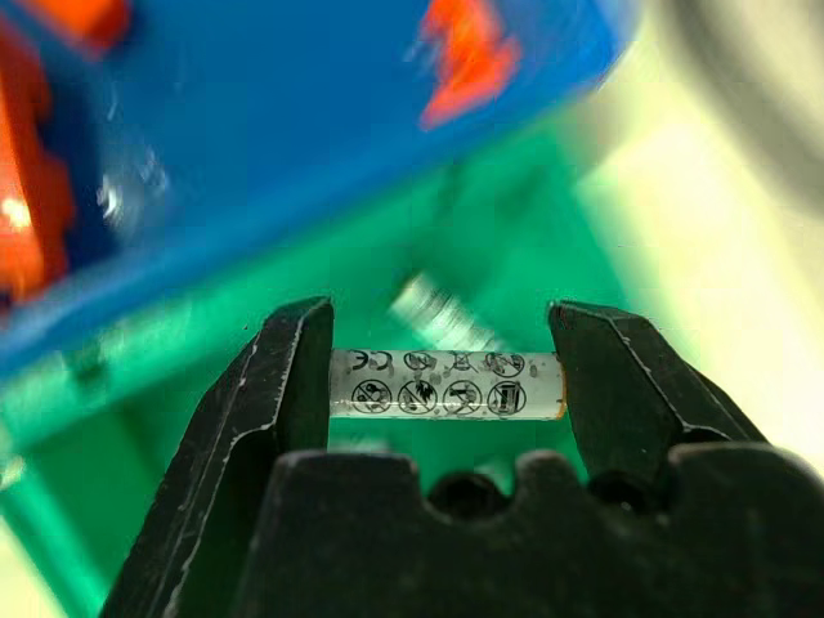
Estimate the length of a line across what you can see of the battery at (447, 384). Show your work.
Physical size ≈ 1.3 cm
Opposite edges: (447, 352), (447, 417)
Apparent size = 417 - 352 = 65 px
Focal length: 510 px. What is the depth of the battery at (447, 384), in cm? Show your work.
Depth = focal length × physical size / apparent size = 510 × 1.3 / 65 = 10.2 cm
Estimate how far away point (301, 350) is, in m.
0.08
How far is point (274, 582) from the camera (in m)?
0.05
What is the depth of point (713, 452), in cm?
6.0
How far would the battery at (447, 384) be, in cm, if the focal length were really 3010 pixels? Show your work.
Depth = focal length × physical size / apparent size = 3010 × 1.3 / 65 = 60.2 cm
